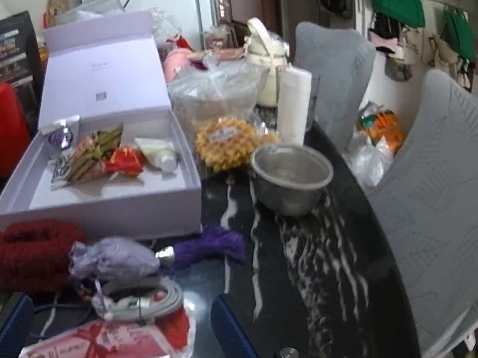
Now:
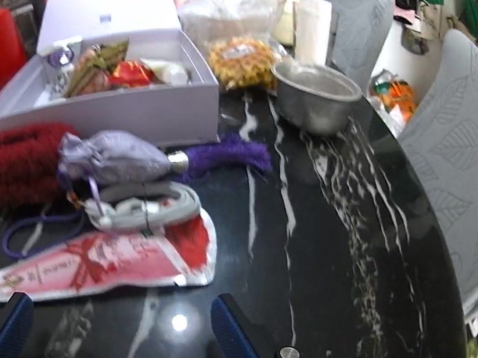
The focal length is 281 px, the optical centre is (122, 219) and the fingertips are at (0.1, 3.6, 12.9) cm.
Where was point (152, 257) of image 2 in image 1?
[145, 342]
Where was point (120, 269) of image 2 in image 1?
[120, 351]
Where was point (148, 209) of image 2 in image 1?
[141, 304]
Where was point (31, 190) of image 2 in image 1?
[45, 283]
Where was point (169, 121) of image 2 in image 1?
[158, 218]
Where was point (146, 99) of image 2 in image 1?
[139, 202]
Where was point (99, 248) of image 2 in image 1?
[104, 335]
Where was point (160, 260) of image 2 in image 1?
[151, 344]
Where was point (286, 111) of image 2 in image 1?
[263, 197]
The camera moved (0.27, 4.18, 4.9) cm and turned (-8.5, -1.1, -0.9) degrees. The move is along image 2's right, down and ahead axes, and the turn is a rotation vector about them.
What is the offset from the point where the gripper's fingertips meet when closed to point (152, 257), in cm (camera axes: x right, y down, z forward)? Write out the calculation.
Same point in image 1: (145, 342)
Lens distortion: too large to triangulate
Depth by eye ≈ 16.2 cm
Right of the camera = (x − centre x) × depth / focal length = (152 − 122) × 16.2 / 281 = 1.7 cm
Down from the camera = (y − centre y) × depth / focal length = (257 − 219) × 16.2 / 281 = 2.2 cm
From the fingertips = (right, down, depth) − fingertips = (1.7, 2.2, 16.2) − (0.1, 3.6, 12.9) = (1.6, -1.4, 3.3) cm
Would closing now pinch that exact spot? no
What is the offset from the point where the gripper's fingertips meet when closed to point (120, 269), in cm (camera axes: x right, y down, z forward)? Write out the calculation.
Same point in image 1: (120, 351)
Lens distortion: too large to triangulate
Depth by eye ≈ 16.1 cm
Right of the camera = (x − centre x) × depth / focal length = (120 − 122) × 16.1 / 281 = -0.1 cm
Down from the camera = (y − centre y) × depth / focal length = (269 − 219) × 16.1 / 281 = 2.9 cm
From the fingertips = (right, down, depth) − fingertips = (-0.1, 2.9, 16.1) − (0.1, 3.6, 12.9) = (-0.2, -0.7, 3.2) cm
Would closing now pinch that exact spot? no
